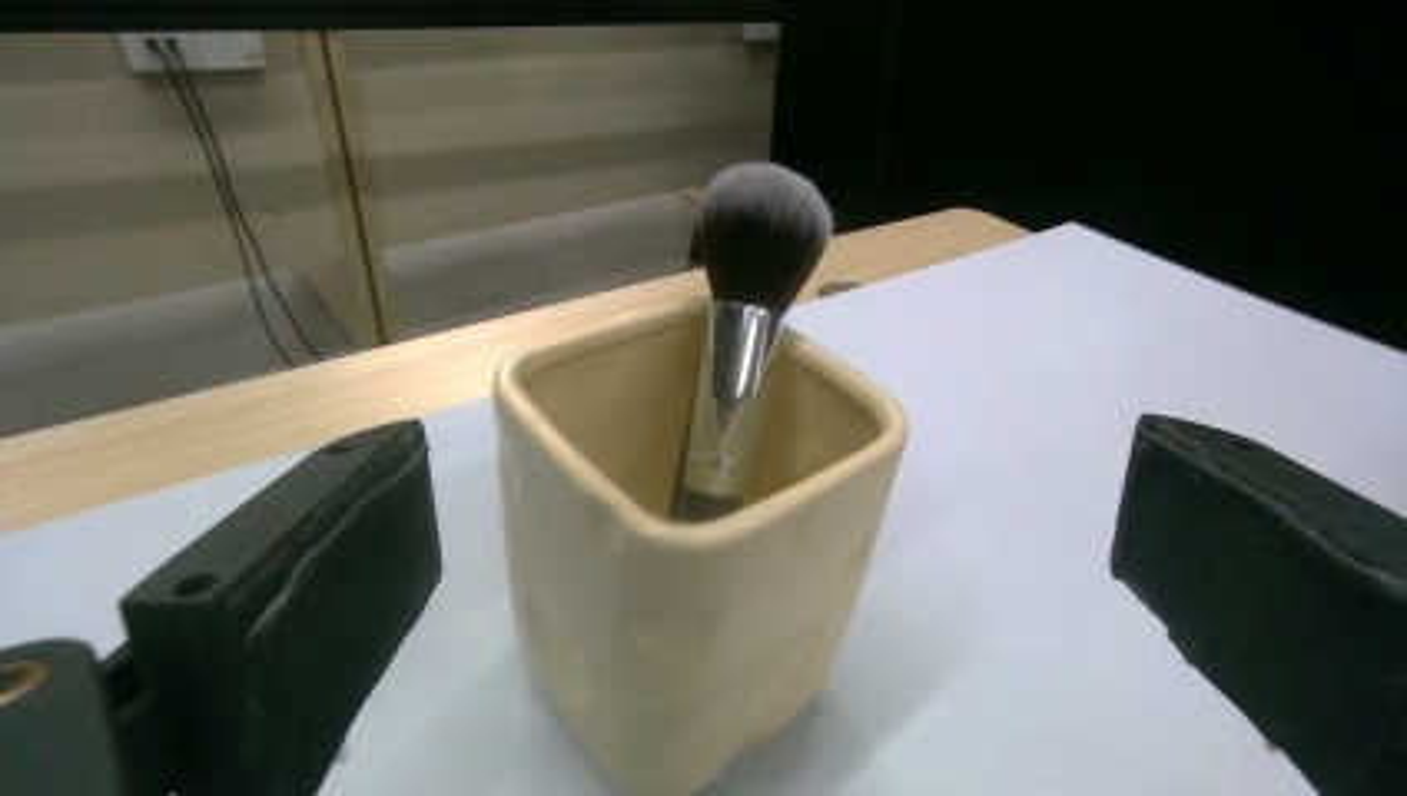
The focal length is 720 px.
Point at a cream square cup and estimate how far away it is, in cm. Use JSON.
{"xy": [681, 618], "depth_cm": 14.6}
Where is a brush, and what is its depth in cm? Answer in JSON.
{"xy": [764, 217], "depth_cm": 18.1}
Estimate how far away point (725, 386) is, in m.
0.19
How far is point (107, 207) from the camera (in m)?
1.06
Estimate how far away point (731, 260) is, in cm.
18.6
